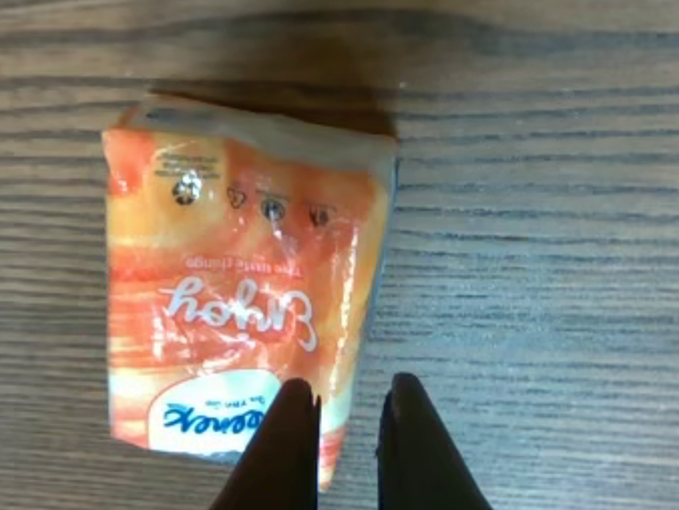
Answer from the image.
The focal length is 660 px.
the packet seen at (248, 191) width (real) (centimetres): 4.8
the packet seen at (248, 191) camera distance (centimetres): 11.4
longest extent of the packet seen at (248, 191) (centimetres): 6.9
